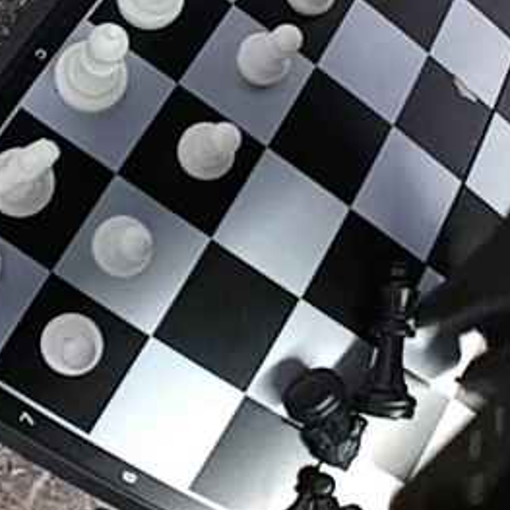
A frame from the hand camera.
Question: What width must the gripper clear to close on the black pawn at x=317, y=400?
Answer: 1.6cm

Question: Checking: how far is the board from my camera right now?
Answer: 20.9cm

